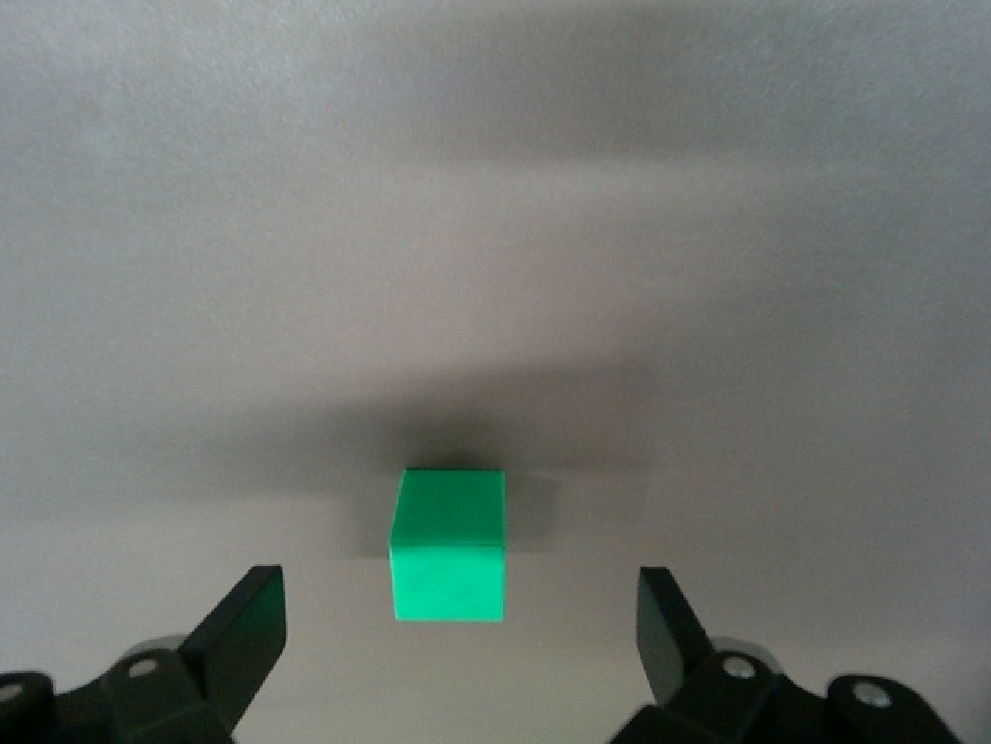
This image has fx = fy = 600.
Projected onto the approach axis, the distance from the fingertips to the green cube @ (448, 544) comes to 0.9 centimeters.
